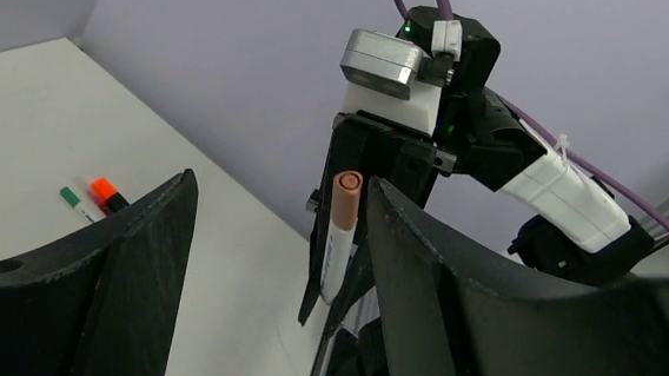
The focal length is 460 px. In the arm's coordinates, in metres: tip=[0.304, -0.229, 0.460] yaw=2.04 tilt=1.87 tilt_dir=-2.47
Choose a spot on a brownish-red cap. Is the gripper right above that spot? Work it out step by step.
Brownish-red cap: at (346, 183)
Going straight down, the gripper lands: below the picture
Gap right in the picture ≈ 0.038 m
Gap up in the picture ≈ 0.042 m
Picture right, in the arm's axes = (cos(yaw), sin(yaw)) = (cos(2.04), sin(2.04)) = (-0.452, 0.892)
Picture up, in the arm's axes = (-sin(yaw), cos(yaw)) = (-0.892, -0.452)
Move = gap right × picture right + gap up × picture up = 0.038 × (-0.452, 0.892) + 0.042 × (-0.892, -0.452) = (-0.055, 0.015) m
New position = tip + move = (0.304, -0.229) + (-0.055, 0.015) = (0.249, -0.214) m
Distance to move = √((-0.055)² + 0.015²) = 0.057 m
Lined up (within 0.02 m)? 0.057 ≥ 0.02, so no
